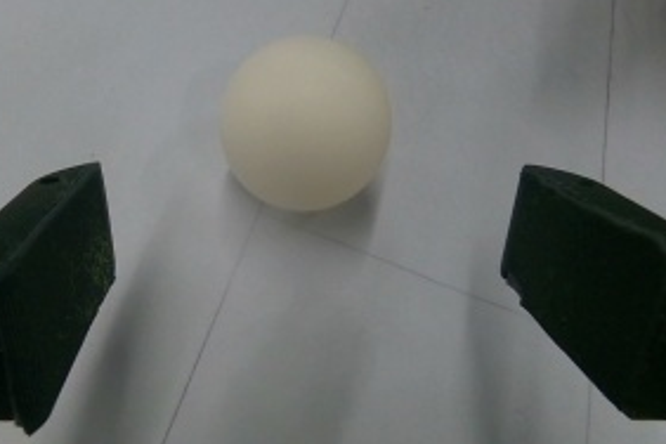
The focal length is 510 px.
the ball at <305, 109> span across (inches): 1.4
